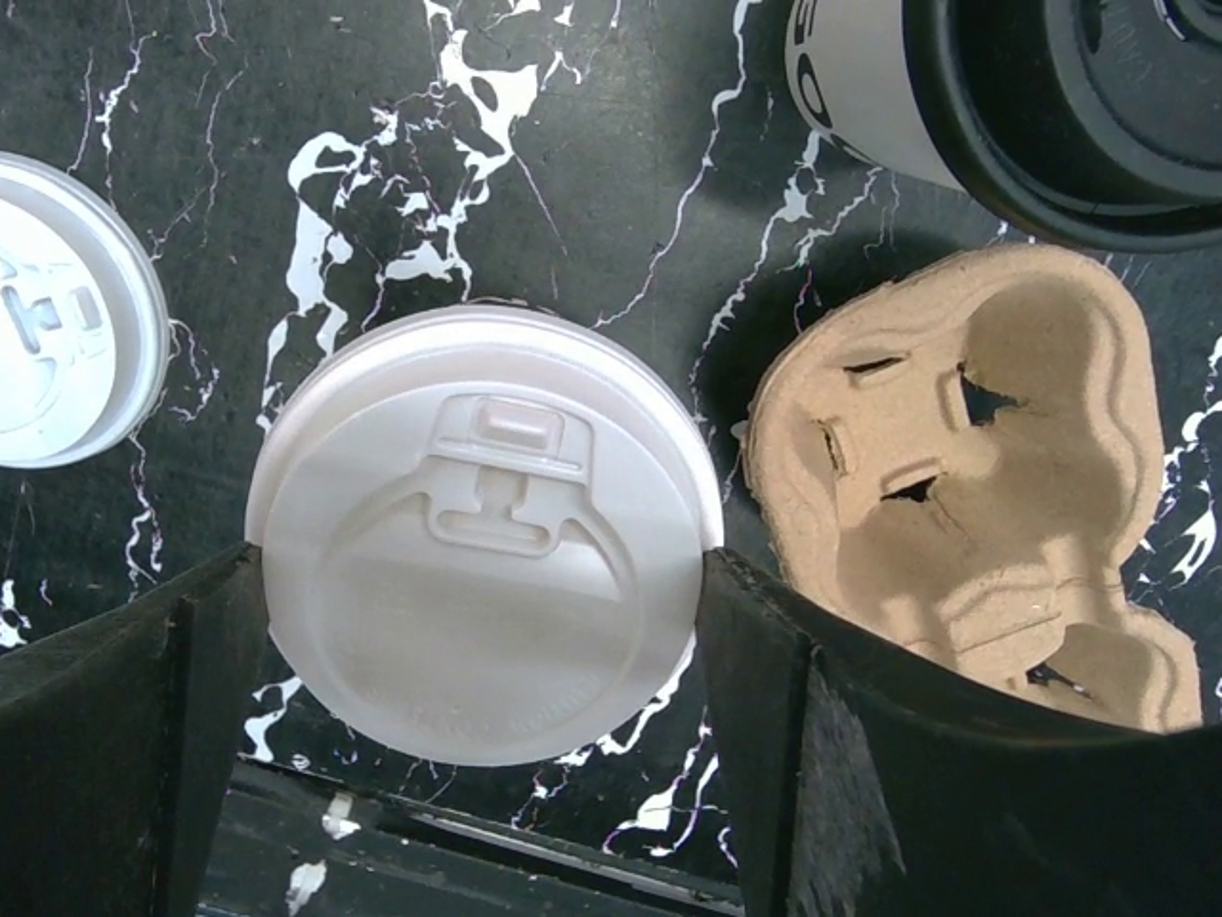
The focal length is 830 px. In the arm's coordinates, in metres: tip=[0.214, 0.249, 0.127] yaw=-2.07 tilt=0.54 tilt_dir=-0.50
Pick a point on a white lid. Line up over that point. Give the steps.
White lid: pixel (484, 511)
Spot straight below the gripper: (479, 564)
Error right in the picture ≈ 0.000 m
Error up in the picture ≈ 0.012 m
Picture right, in the arm's axes = (cos(yaw), sin(yaw)) = (cos(-2.07), sin(-2.07)) = (-0.479, -0.878)
Picture up, in the arm's axes = (-sin(yaw), cos(yaw)) = (0.878, -0.479)
Move = error right × picture right + error up × picture up = 0.000 × (-0.479, -0.878) + 0.012 × (0.878, -0.479) = (0.011, -0.006) m
Goal = tip + move = (0.214, 0.249) + (0.011, -0.006) = (0.225, 0.243) m
Distance to move = √(0.011² + (-0.006)²) = 0.013 m
Lined up before moving (within 0.02 m)? 0.013 < 0.02, so yes
